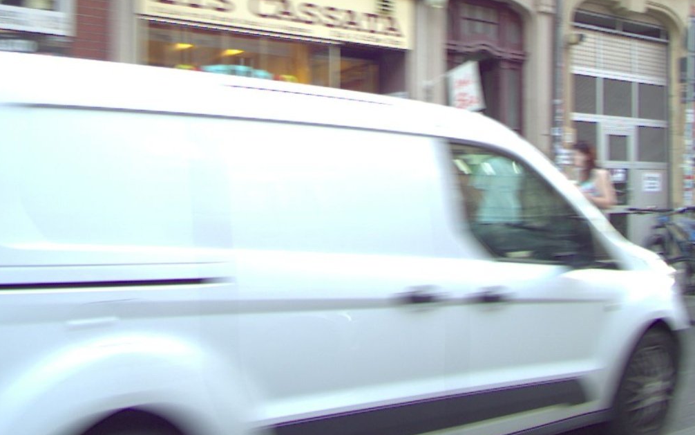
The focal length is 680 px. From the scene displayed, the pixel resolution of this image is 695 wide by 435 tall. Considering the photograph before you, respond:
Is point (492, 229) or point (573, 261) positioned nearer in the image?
point (492, 229)

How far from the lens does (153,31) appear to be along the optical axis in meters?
7.17

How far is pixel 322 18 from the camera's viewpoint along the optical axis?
752 cm

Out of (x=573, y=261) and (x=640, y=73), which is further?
(x=640, y=73)

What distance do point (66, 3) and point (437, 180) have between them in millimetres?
4339

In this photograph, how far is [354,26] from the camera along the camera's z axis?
783 centimetres

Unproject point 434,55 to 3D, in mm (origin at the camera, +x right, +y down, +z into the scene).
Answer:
(1062, -1949, 8642)

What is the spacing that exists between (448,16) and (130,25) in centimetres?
453

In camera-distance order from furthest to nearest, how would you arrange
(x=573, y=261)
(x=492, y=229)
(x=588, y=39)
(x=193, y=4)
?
(x=588, y=39) → (x=193, y=4) → (x=573, y=261) → (x=492, y=229)

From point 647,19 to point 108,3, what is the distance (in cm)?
953

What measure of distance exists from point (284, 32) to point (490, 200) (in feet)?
15.3

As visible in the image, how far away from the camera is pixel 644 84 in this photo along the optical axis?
1223 cm

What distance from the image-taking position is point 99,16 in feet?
19.7

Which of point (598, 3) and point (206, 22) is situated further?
point (598, 3)

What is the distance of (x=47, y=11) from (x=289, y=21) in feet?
8.54

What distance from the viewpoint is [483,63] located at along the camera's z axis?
391 inches

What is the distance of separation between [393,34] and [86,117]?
21.5 feet

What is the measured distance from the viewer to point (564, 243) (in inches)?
137

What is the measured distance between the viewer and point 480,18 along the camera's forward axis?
9492 mm

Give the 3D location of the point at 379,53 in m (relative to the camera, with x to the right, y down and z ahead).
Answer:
(0.39, -2.00, 8.65)

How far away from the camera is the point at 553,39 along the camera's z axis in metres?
9.99

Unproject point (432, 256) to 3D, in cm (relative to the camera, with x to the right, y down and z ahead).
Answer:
(35, 15, 299)

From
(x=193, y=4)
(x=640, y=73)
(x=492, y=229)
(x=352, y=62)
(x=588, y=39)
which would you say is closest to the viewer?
(x=492, y=229)
